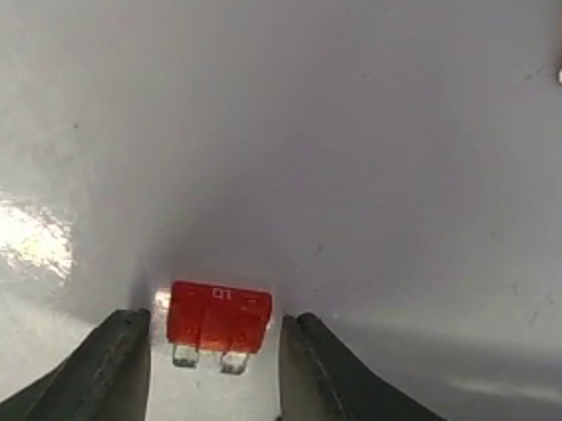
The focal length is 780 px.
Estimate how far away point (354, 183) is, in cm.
13.9
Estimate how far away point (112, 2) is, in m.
0.124
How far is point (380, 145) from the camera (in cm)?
13.6
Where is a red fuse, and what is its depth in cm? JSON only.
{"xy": [219, 318], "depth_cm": 14.6}
